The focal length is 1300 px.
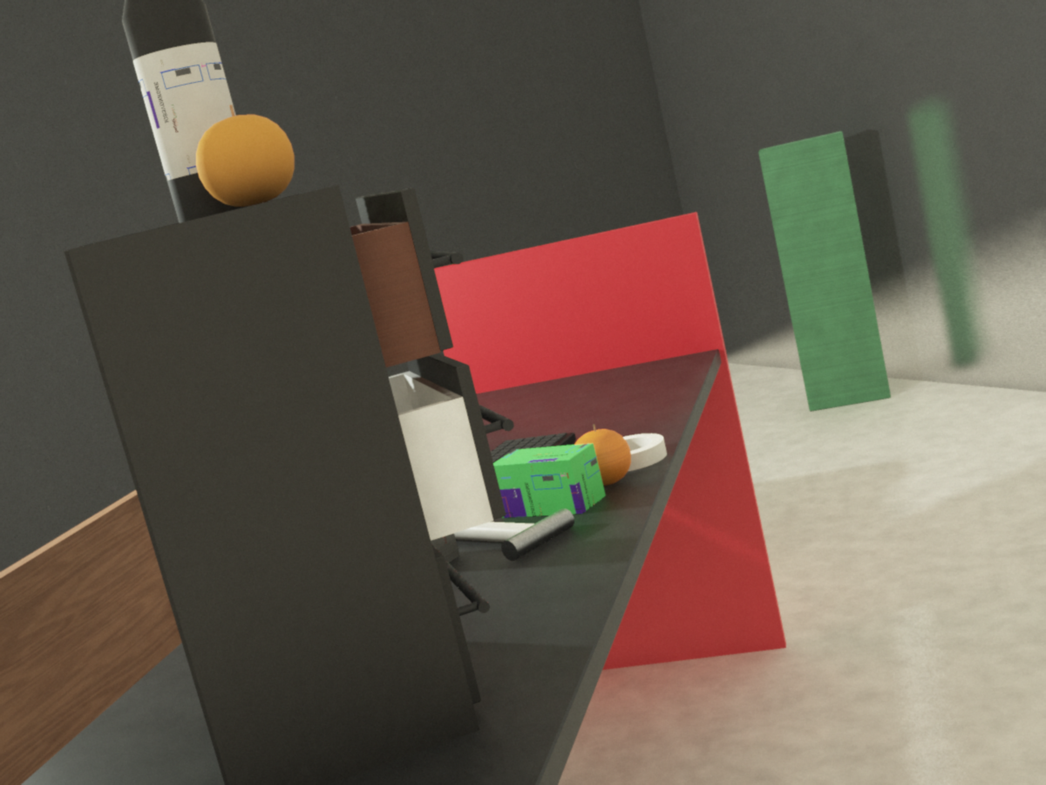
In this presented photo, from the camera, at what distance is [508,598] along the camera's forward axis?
1.458 meters

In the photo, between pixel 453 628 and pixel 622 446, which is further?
pixel 622 446

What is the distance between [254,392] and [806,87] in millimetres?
3993

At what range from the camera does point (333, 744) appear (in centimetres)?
110.9

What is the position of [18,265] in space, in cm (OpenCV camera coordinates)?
(-174.7, -43.9, 450.8)

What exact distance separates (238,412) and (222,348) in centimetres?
5.3

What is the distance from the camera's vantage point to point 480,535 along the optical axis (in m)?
1.677

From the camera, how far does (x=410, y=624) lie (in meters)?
1.116

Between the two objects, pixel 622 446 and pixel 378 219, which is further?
pixel 622 446

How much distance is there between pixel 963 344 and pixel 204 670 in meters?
3.743

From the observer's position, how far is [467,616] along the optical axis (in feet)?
4.704

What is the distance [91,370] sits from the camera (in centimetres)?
463.6

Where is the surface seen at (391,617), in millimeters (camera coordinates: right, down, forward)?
(-112, 192, 1111)

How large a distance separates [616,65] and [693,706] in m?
3.521

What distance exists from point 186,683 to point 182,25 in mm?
707

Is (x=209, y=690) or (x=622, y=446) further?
(x=622, y=446)

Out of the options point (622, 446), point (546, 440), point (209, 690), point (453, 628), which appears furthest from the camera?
point (546, 440)

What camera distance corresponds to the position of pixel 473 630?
1.388 metres

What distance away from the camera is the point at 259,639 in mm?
1080

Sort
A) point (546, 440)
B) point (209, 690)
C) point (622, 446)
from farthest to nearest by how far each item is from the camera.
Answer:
point (546, 440) > point (622, 446) > point (209, 690)

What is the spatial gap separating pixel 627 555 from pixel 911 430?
9.022 ft

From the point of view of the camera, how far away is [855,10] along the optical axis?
4.355m

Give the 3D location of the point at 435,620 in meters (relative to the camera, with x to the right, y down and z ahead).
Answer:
(-0.076, 0.197, 1.122)
